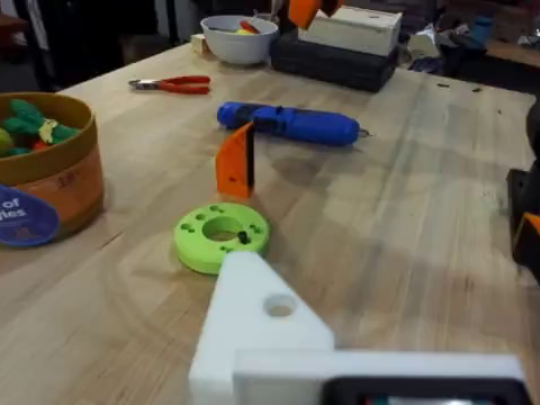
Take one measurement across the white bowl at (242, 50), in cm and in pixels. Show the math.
True span ≈ 12.6 cm
Edge pixels: (206, 40), (271, 40)
Apparent span = 271 - 206 = 65 px
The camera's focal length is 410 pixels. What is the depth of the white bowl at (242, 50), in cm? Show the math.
Depth = focal length · true span / apparent span = 410 · 12.6 / 65 = 79.5 cm
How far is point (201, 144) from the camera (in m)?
0.561
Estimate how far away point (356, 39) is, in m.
0.794
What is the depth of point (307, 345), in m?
0.118
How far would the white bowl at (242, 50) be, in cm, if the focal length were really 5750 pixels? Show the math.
Depth = focal length · true span / apparent span = 5750 · 12.6 / 65 = 1114.6 cm
